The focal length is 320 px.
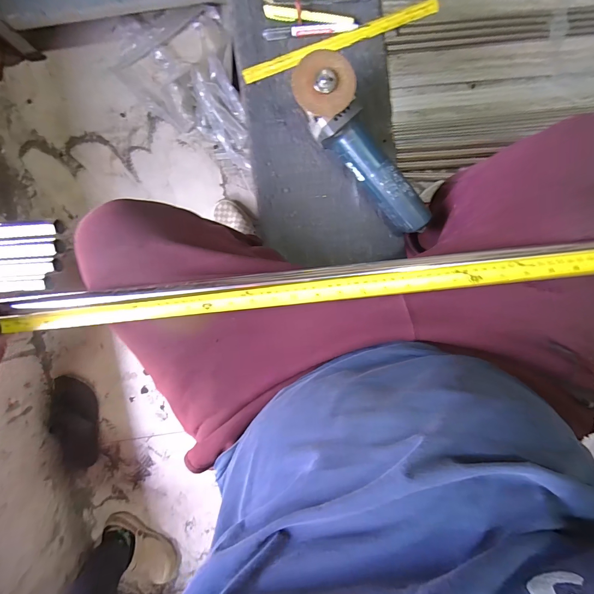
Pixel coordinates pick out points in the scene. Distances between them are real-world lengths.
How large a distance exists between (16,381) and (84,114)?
2.412 ft

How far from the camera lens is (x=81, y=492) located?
994 mm

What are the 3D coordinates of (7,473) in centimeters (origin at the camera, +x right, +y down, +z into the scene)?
(-71.3, 43.5, 78.2)

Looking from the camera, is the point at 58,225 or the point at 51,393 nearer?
the point at 58,225

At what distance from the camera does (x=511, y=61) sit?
898 mm

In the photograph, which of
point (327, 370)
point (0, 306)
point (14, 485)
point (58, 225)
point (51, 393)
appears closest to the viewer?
point (327, 370)

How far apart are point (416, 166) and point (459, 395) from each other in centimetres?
88.0

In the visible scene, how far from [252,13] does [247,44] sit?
0.160 feet

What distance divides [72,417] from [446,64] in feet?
5.019

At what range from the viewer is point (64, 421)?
3.165 ft

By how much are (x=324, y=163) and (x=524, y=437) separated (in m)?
0.465

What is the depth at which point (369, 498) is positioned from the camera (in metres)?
0.223

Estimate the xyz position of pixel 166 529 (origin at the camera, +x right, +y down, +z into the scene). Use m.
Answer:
(-0.415, 0.742, 1.011)

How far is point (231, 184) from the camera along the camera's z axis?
0.921 m

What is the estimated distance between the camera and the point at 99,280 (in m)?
0.395

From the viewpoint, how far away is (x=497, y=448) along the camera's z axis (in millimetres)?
233

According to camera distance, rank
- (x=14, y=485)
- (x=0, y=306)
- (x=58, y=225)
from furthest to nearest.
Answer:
(x=14, y=485)
(x=58, y=225)
(x=0, y=306)

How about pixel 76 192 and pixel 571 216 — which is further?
pixel 76 192

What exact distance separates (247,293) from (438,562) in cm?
28.0

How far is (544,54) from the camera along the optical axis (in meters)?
0.888

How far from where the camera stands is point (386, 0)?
0.855 metres

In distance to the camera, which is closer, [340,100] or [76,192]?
[340,100]

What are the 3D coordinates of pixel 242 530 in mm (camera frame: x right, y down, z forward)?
(-44, 191, 259)
